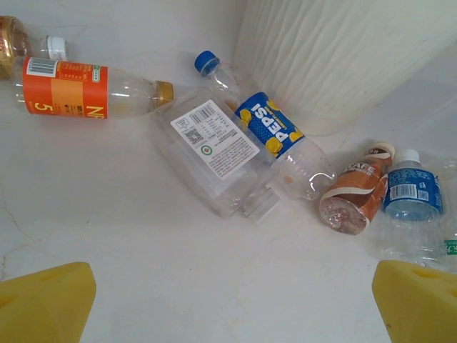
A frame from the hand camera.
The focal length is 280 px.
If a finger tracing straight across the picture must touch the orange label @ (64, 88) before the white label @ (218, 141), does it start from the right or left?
left
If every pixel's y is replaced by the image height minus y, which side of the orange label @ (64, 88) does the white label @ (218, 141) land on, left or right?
right
